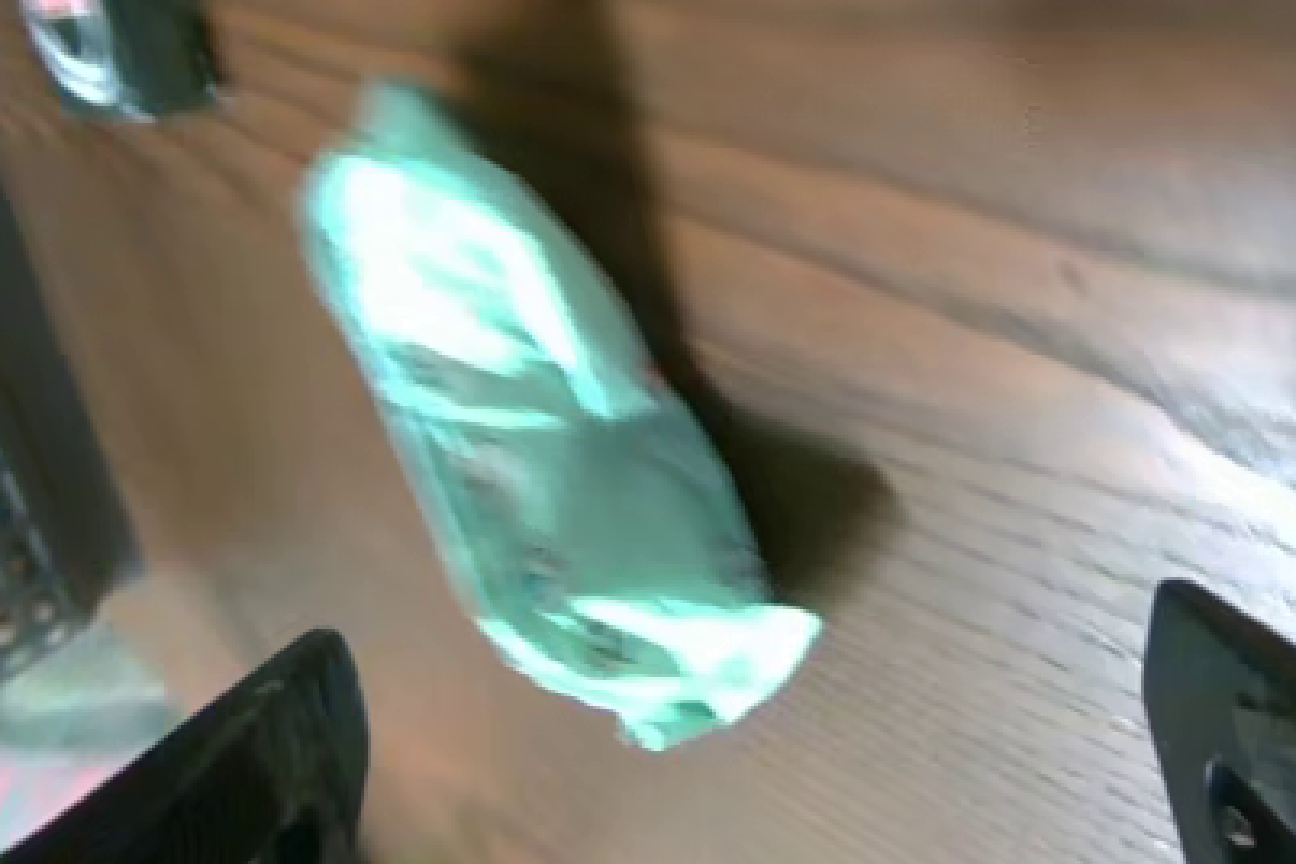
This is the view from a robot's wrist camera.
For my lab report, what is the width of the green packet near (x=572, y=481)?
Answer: 4.2 cm
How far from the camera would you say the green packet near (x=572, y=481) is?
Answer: 15.8 cm
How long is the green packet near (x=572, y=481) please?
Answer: 10.5 cm
